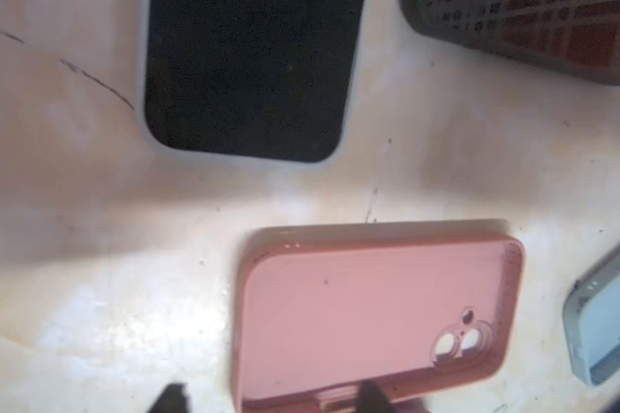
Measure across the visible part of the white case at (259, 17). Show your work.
Physical size: about 7.0 cm
Edge pixels: (144, 14), (360, 21)
Size in pixels = sqrt((360 - 144)^2 + (21 - 14)^2) = 216 px
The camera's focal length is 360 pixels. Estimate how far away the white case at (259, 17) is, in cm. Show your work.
Distance from the camera = focal length * physical size / size in pixels = 360 * 7.0 / 216 = 11.7 cm
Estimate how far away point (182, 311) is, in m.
0.139
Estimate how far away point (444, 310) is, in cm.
18.7
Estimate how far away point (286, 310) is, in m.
0.154
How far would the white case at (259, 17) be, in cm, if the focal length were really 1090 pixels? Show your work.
Distance from the camera = focal length * physical size / size in pixels = 1090 * 7.0 / 216 = 35.3 cm
